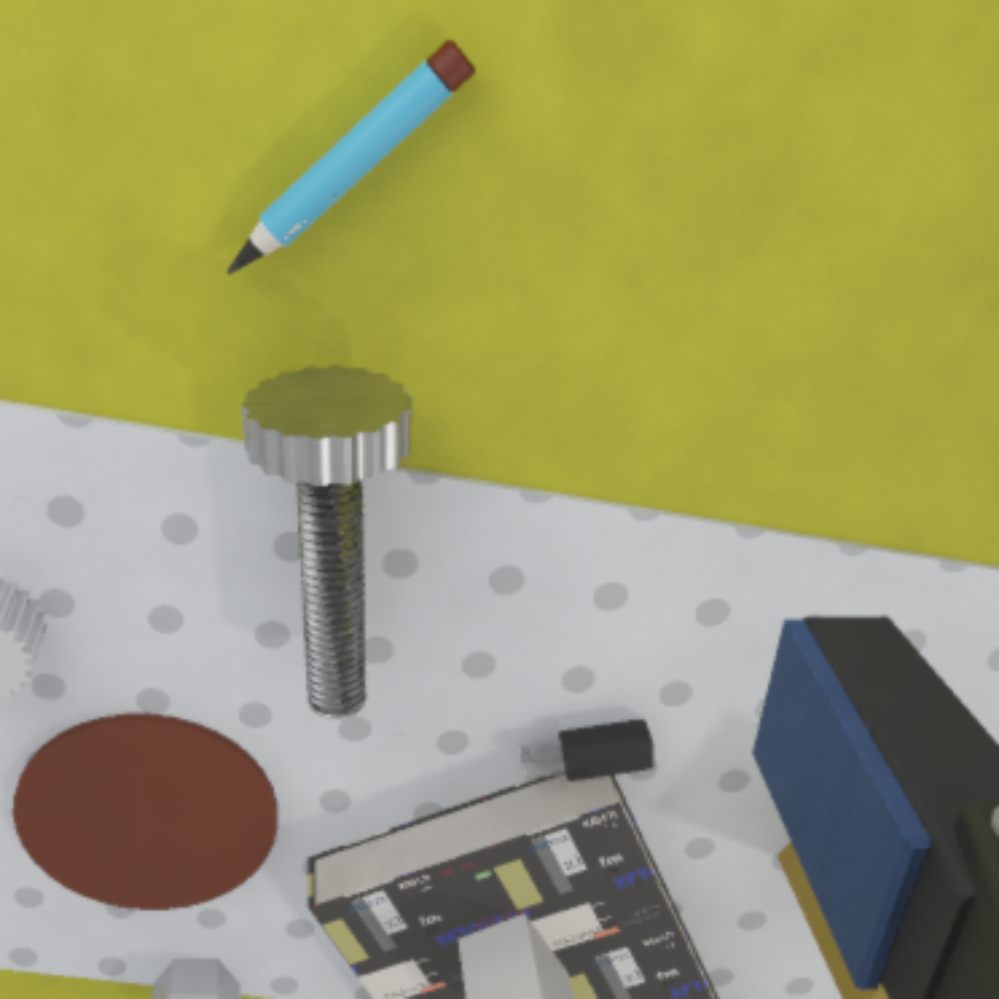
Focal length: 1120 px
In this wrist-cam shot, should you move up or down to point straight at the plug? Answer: Down
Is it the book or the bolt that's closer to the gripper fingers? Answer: The bolt
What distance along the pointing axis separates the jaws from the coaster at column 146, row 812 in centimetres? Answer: ~21.5 cm
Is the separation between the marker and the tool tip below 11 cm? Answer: No
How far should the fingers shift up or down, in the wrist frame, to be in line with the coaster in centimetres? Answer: Down by 24.5 cm
